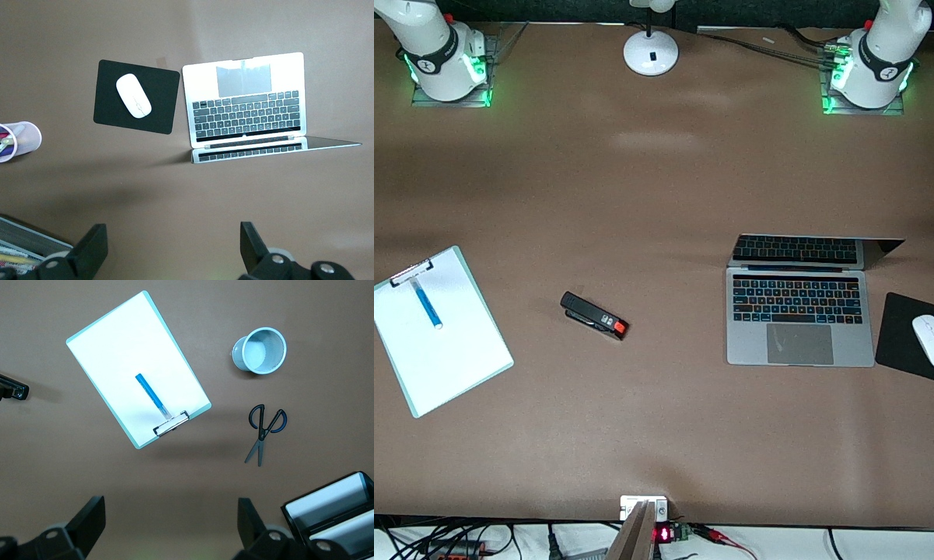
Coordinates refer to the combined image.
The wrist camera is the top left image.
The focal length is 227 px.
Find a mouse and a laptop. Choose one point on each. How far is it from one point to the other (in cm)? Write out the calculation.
Mouse: at (133, 96), depth ≈ 55.6 cm
Laptop: at (245, 102), depth ≈ 57.4 cm
Offset in the image plane ≈ 28.2 cm
Depth offset = 57.4 − 55.6 = 1.8 cm
Total distance = √(offset in the image plane² + depth offset²) = √(28.2² + 1.8²) = 28.3 cm
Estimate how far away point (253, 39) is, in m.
0.556
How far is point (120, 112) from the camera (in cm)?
58.2
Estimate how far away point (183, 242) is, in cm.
63.8
